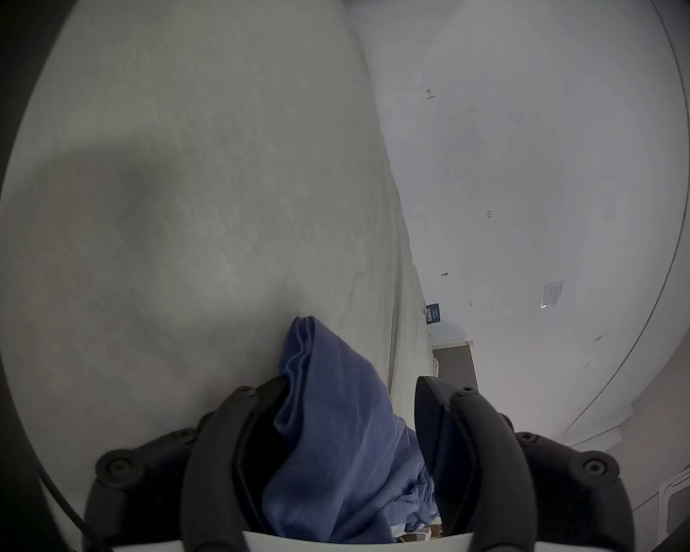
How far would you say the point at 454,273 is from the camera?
52.41 inches

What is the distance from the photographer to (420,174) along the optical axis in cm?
105.2

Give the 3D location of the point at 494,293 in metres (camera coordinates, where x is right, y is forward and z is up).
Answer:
(0.966, 1.356, -0.119)

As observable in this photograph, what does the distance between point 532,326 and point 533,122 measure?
1434mm

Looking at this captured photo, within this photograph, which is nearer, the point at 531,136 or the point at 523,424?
the point at 531,136

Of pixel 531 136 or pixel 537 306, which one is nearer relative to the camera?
pixel 531 136

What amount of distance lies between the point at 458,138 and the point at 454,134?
0.028 m

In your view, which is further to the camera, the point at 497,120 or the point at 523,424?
the point at 523,424

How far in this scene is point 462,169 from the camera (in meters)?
0.992

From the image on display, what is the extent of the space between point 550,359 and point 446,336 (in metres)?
1.223

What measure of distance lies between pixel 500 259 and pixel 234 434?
1504 millimetres

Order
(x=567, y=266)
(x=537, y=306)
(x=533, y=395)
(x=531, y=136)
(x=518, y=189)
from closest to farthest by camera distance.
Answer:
1. (x=531, y=136)
2. (x=518, y=189)
3. (x=567, y=266)
4. (x=537, y=306)
5. (x=533, y=395)

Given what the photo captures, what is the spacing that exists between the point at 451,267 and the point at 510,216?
452 millimetres

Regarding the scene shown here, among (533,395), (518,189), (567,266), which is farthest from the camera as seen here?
(533,395)

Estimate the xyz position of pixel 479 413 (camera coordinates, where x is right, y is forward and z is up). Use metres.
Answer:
(0.046, 0.066, -0.048)

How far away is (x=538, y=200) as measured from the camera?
0.965 m

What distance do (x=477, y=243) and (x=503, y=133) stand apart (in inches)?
24.14

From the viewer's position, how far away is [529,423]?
6.737ft

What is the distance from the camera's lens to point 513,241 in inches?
44.74

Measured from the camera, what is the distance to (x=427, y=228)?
1.208m

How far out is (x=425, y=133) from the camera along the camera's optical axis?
937mm

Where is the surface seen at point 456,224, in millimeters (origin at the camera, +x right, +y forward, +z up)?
(585, 1161, 275)

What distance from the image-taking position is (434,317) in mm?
1549
